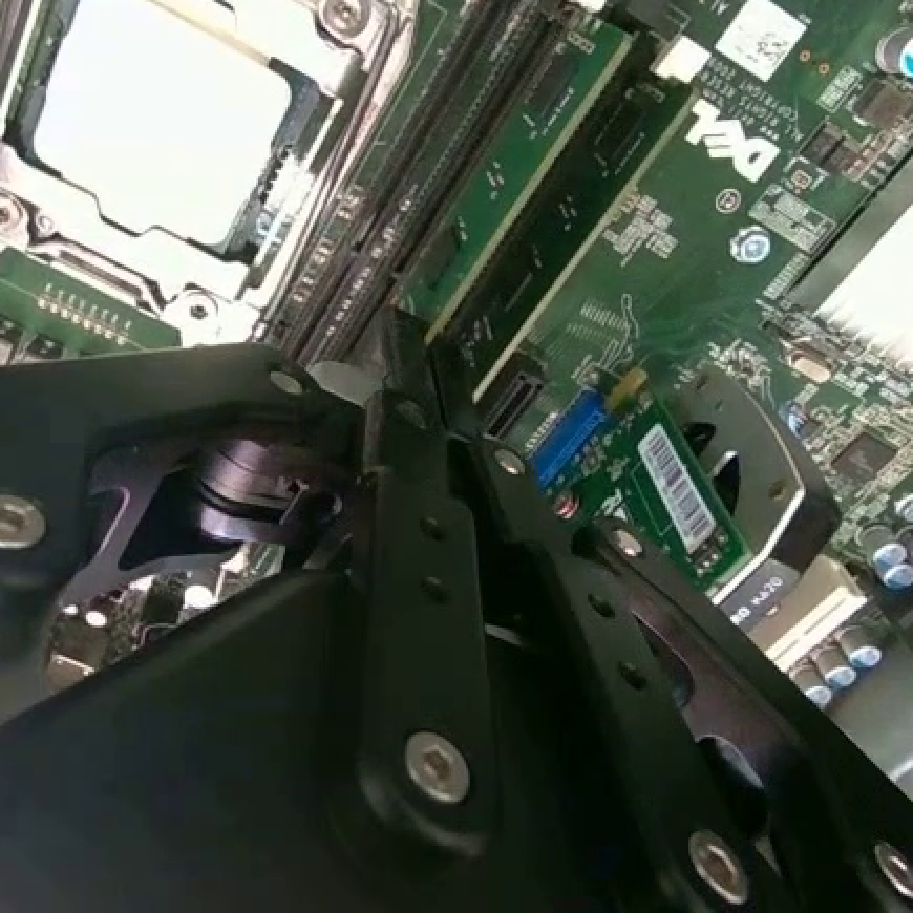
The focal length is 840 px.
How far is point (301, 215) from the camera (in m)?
0.18
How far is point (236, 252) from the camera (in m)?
0.18
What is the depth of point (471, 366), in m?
0.17
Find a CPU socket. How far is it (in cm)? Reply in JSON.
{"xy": [206, 68], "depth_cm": 15.8}
